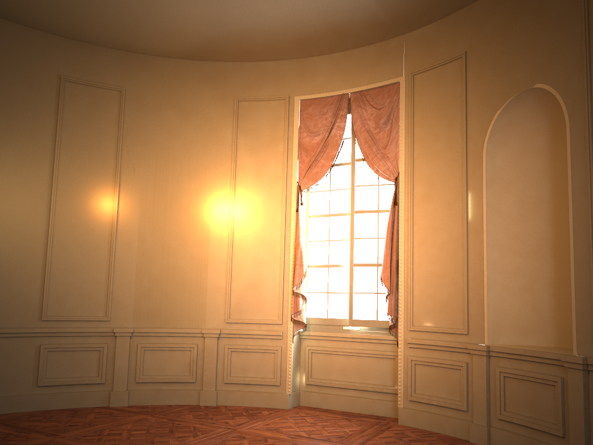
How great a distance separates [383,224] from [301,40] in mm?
2341

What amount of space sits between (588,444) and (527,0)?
12.2 ft

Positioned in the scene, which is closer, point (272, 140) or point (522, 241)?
point (522, 241)

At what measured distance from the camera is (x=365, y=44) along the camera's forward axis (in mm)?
6155

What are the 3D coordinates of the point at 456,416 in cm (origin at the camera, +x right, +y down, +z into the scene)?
(152, 185, 479)

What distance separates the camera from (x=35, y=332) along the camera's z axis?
5.72 meters

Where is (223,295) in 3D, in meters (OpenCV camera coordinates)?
(-0.89, 0.89, 6.28)

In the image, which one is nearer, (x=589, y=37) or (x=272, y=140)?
(x=589, y=37)

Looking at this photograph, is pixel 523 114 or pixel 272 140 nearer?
pixel 523 114

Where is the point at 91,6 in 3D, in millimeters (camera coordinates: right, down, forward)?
(-2134, -2256, 5621)

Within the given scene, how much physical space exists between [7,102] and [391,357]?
507cm

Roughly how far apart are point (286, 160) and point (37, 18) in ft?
10.2

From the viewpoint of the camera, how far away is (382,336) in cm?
571

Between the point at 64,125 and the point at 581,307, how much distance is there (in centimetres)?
567

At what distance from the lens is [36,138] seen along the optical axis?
6.01m

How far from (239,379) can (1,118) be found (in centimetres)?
392

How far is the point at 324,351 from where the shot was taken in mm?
6076

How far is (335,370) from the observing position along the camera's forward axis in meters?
5.99

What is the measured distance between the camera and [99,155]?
20.7 ft

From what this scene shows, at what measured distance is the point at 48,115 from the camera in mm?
6109

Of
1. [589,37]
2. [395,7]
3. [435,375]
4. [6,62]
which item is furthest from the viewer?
[6,62]

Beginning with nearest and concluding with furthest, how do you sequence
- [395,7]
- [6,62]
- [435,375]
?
[435,375]
[395,7]
[6,62]

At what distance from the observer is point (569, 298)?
4.39 meters
